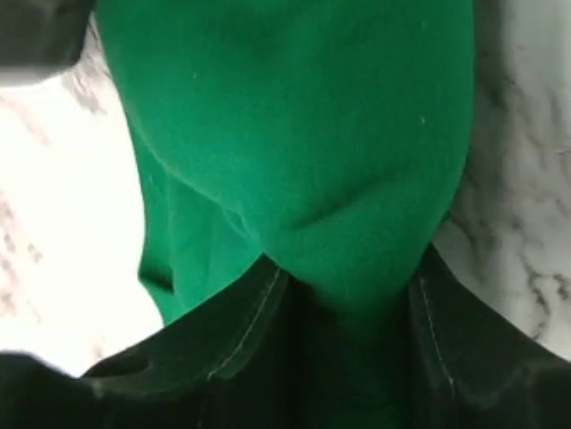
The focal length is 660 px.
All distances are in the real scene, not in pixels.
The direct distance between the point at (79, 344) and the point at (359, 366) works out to 0.248 metres.
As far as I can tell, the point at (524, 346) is 0.079 metres from the camera.
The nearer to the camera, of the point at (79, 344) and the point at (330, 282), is the point at (330, 282).
